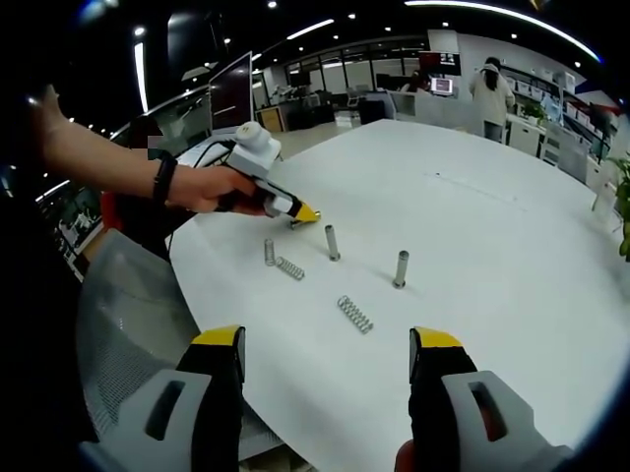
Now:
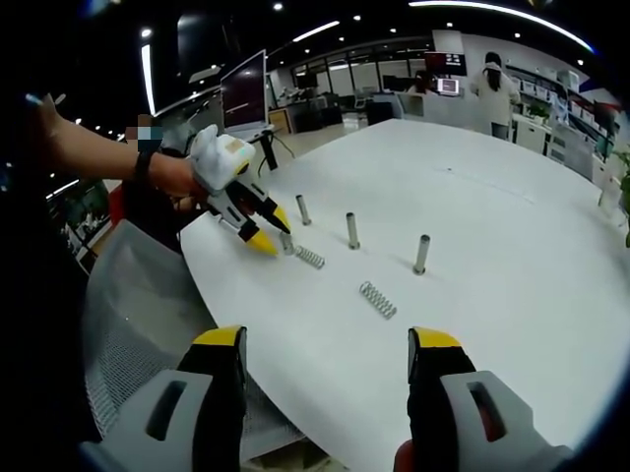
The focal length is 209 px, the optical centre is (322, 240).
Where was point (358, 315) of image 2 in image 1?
[335, 329]
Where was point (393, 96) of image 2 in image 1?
[386, 95]
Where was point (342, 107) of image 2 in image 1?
[334, 105]
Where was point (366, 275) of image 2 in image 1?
[345, 289]
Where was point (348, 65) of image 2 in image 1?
[342, 63]
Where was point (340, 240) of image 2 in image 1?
[320, 251]
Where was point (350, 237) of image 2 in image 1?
[330, 249]
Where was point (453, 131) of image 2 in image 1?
[444, 132]
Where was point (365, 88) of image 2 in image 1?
[358, 87]
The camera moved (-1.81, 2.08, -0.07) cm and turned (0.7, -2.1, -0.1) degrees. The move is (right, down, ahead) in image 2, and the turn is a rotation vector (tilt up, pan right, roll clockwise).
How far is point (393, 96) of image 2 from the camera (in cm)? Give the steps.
In image 1: (386, 95)
Lens distortion: too large to triangulate
Depth by eye: about 356.2 cm
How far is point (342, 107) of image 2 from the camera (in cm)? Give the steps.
In image 1: (334, 105)
Lens distortion: too large to triangulate
Depth by eye: about 458.9 cm
